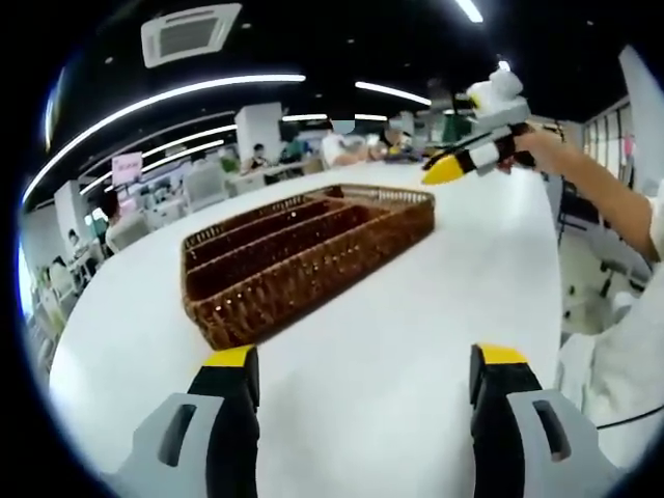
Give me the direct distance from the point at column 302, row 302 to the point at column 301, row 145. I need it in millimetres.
approximately 3622 mm
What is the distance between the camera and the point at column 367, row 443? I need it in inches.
approximately 3.5 in
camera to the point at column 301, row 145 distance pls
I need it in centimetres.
approximately 321.3 cm
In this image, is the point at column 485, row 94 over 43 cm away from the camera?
no
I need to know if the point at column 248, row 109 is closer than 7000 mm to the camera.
yes
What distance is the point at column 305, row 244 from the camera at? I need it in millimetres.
approximately 279 mm
